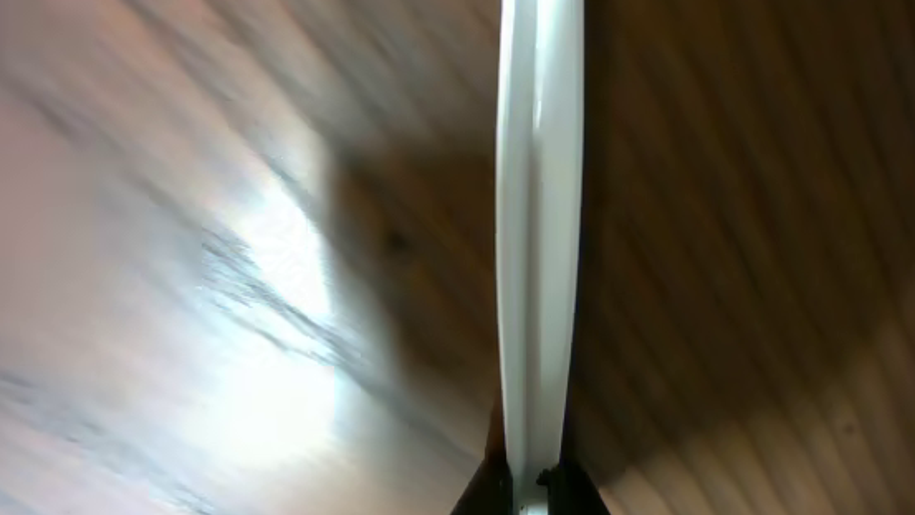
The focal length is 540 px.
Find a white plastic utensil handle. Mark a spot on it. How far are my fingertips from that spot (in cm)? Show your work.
Where the fingertips would meet: at (518, 484), depth ≈ 9.5 cm
White plastic utensil handle: at (540, 80), depth ≈ 6.7 cm
Forward = object depth − fingertip depth = 6.7 − 9.5 = -2.8 cm
Right of the fingertips ≈ 0.3 cm
Down from the fingertips ≈ -6.0 cm
Distance = √(forward² + right² + down²) = √((-2.8)² + 0.3² + (-6.0)²) = 6.6 cm
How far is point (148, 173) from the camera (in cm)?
6.9
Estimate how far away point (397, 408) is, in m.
0.088
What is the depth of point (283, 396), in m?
0.086
